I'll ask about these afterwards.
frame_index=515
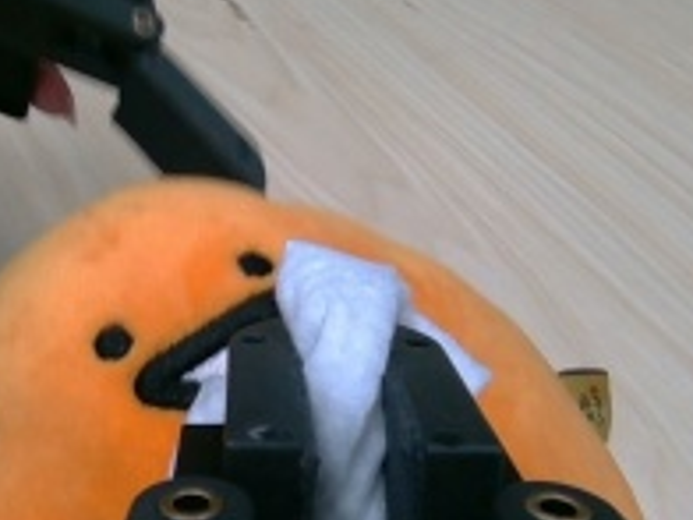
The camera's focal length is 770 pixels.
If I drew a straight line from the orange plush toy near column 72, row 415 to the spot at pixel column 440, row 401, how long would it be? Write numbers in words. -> Seven centimetres
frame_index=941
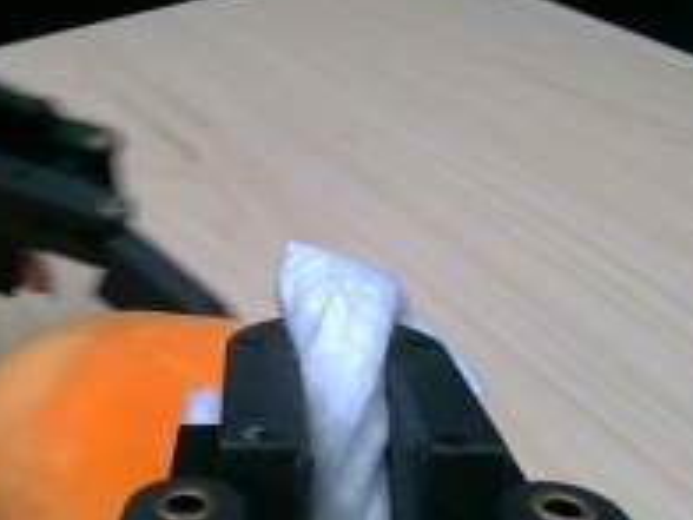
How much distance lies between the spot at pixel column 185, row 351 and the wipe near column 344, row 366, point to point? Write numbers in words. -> Four centimetres
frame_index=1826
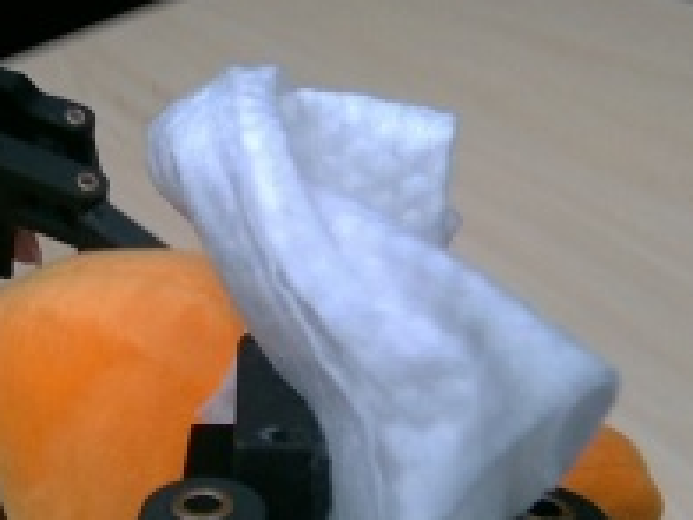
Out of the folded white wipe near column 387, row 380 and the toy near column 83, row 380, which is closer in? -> The folded white wipe
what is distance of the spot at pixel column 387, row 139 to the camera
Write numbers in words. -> Nine centimetres
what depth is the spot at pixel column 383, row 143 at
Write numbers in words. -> Nine centimetres
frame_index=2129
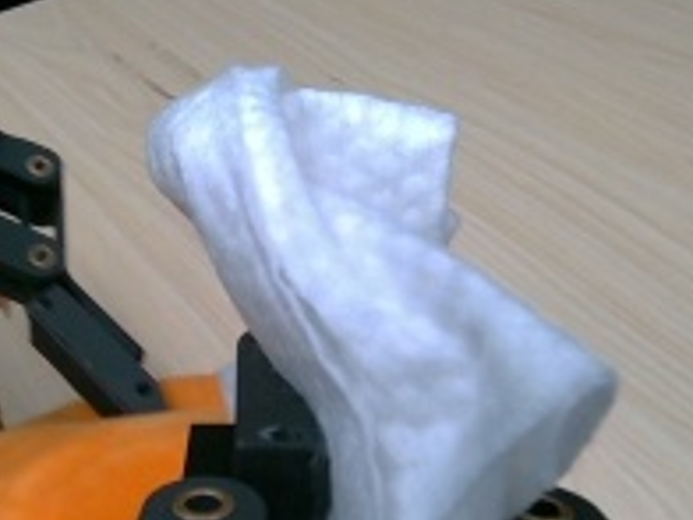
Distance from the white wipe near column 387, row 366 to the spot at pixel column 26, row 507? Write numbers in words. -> Eight centimetres
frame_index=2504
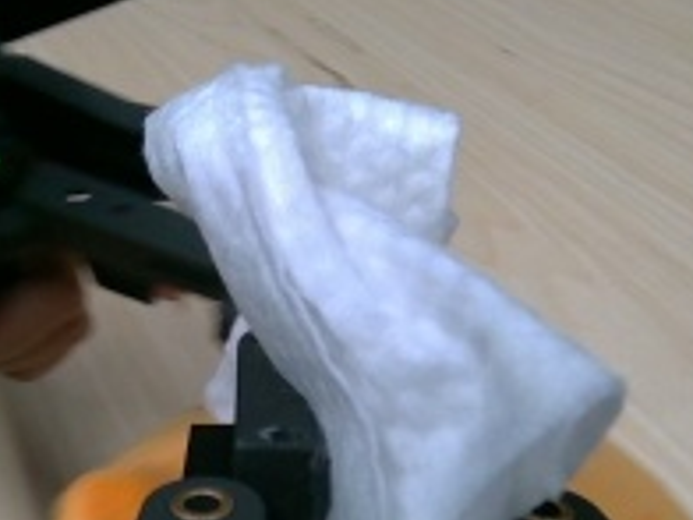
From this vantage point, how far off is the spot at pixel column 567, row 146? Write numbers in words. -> Thirty-six centimetres
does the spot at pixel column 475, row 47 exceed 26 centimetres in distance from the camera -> Yes
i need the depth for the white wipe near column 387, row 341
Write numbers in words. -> Seven centimetres
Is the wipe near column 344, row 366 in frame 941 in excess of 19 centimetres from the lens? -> No
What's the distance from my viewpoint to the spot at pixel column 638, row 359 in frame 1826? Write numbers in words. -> Twenty-nine centimetres
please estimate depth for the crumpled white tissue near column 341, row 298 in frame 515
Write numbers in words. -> Eleven centimetres
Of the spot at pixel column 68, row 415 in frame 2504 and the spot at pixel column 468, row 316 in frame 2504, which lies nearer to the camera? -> The spot at pixel column 468, row 316 in frame 2504
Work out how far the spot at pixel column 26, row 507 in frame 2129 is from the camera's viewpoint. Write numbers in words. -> Eleven centimetres
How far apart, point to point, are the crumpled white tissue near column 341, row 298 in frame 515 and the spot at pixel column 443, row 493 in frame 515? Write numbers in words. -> Four centimetres
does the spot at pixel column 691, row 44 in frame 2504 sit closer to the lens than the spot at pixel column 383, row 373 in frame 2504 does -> No
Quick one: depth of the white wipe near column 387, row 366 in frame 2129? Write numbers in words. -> Seven centimetres
